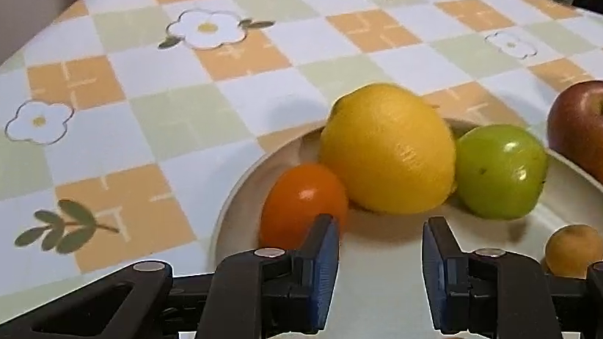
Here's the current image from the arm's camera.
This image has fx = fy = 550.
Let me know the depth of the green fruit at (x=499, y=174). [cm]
25.9
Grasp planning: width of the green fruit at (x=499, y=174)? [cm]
4.7
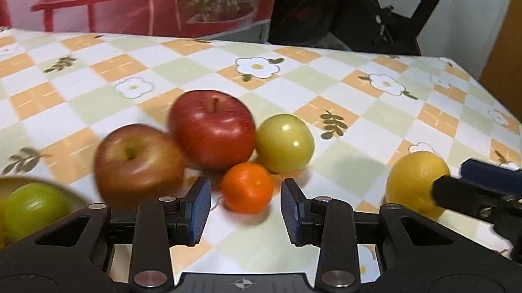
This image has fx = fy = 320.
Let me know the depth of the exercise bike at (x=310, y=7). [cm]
131.6
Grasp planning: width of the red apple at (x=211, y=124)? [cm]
6.1
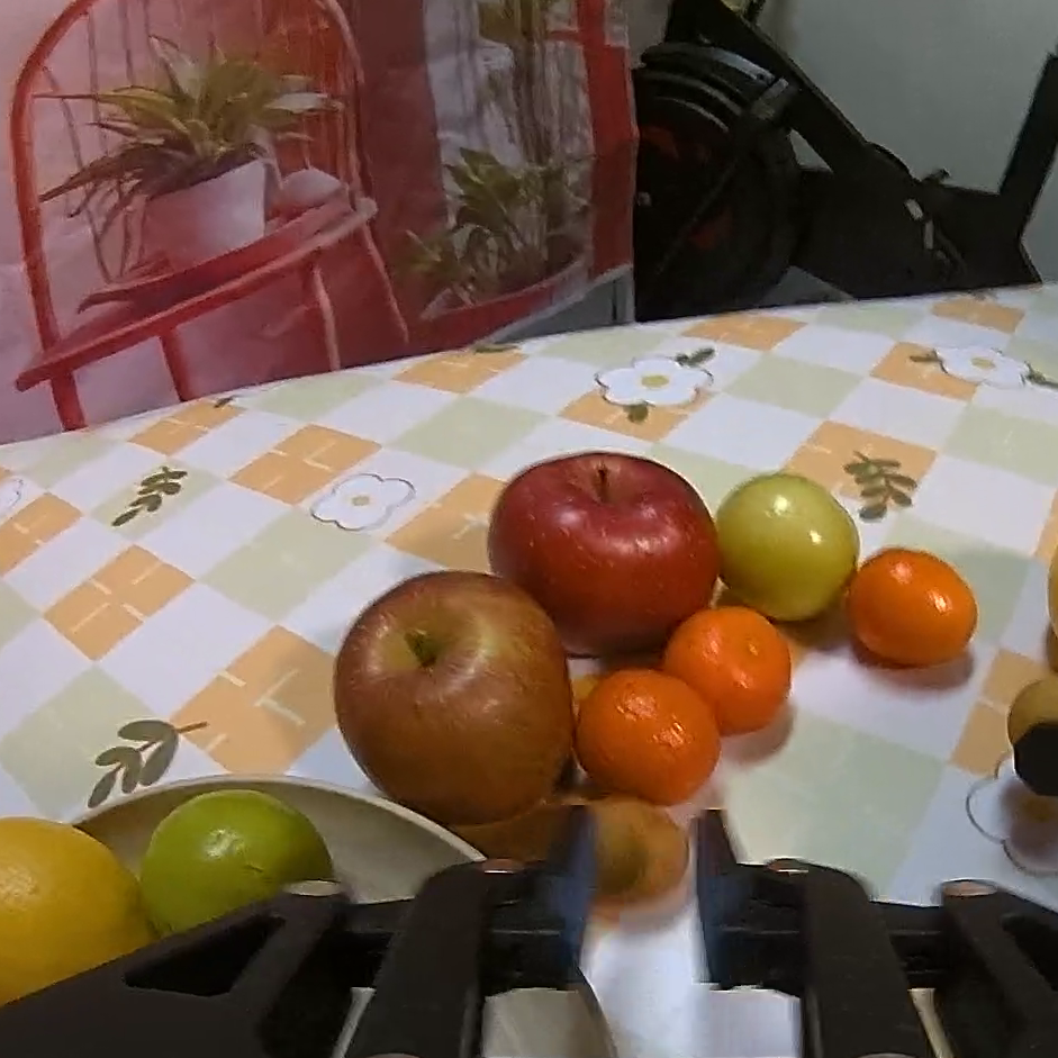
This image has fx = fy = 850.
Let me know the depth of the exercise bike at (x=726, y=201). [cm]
131.1
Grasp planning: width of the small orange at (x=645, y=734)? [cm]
4.0
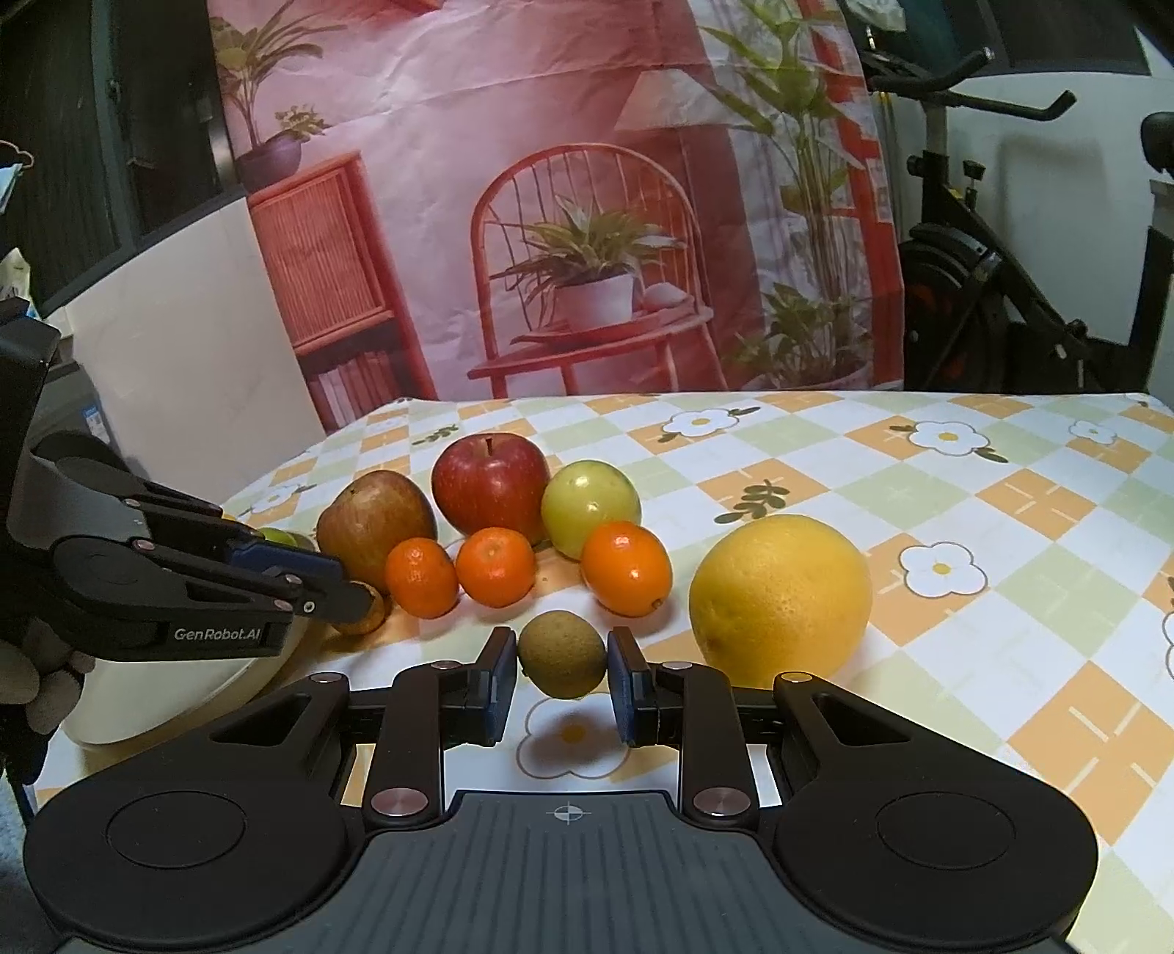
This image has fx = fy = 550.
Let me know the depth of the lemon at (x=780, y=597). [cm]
14.9
